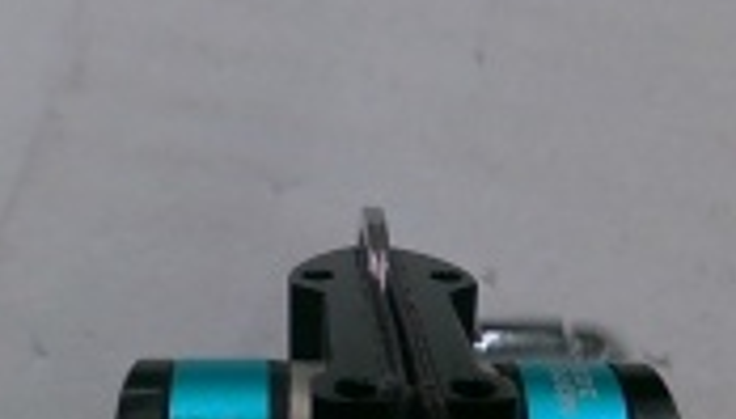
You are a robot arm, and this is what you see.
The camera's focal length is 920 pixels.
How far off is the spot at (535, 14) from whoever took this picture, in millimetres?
176 mm.
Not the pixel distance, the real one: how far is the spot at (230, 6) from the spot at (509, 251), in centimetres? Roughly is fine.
7 cm.
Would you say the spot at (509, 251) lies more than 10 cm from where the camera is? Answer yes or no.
Yes.
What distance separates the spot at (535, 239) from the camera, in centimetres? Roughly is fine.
16 cm.
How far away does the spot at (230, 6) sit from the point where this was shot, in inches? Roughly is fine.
7 in.
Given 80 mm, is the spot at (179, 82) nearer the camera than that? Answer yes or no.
No.
